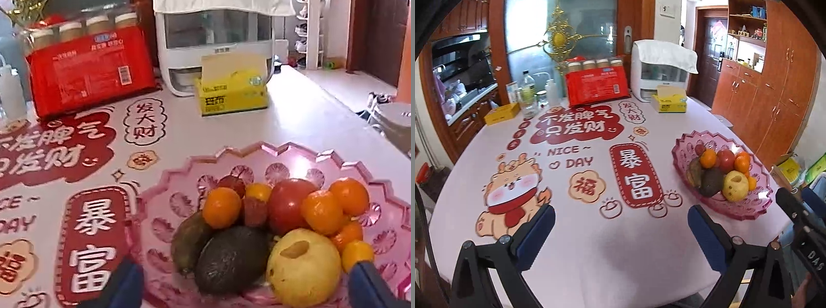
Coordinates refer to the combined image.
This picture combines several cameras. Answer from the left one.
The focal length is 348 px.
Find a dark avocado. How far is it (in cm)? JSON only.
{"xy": [229, 259], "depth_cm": 29.9}
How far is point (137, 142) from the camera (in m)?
0.583
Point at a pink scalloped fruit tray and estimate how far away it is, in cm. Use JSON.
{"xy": [392, 259], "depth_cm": 29.2}
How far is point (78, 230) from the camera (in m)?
0.398
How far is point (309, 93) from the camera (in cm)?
76.2
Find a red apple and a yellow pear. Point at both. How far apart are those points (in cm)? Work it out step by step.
Red apple: at (289, 202), depth ≈ 34.8 cm
Yellow pear: at (303, 265), depth ≈ 27.7 cm
Difference in the image plane ≈ 4.7 cm
Depth difference = 34.8 - 27.7 = 7.1 cm
Straight-line distance = sqrt(difference in the image plane^2 + depth difference^2) = sqrt(4.7^2 + 7.1^2) = 8.5 cm
